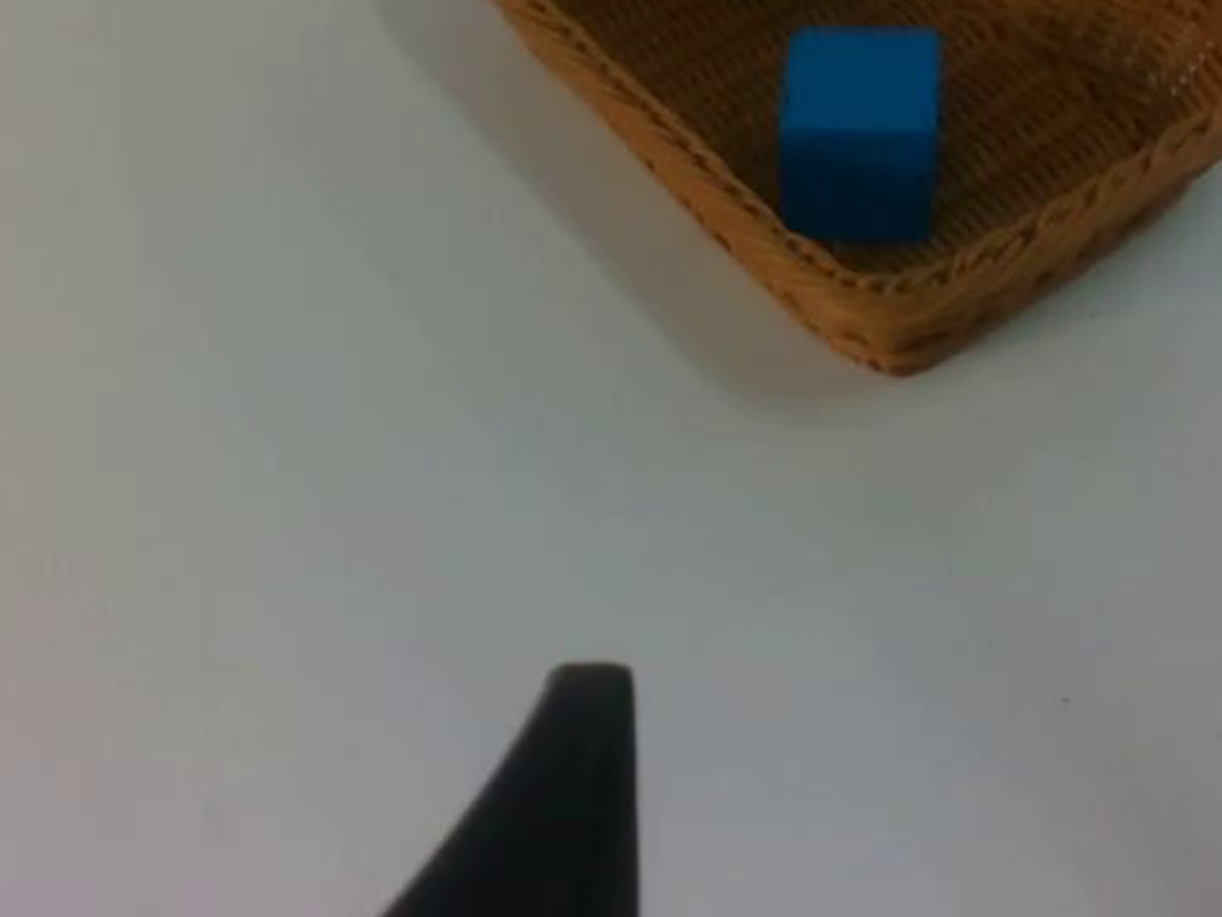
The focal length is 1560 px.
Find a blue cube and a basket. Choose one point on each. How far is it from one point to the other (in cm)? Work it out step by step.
Blue cube: pixel (864, 128), depth ~ 48.0 cm
Basket: pixel (619, 120), depth ~ 49.7 cm
Gap in the image plane ~ 7.6 cm
Depth gap = 49.7 - 48.0 = 1.7 cm
Straight-line distance = sqrt(gap in the image plane**2 + depth gap**2) = sqrt(7.6**2 + 1.7**2) = 7.8 cm
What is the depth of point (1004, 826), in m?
0.402
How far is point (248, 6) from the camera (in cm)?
63.9
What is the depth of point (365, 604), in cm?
45.6
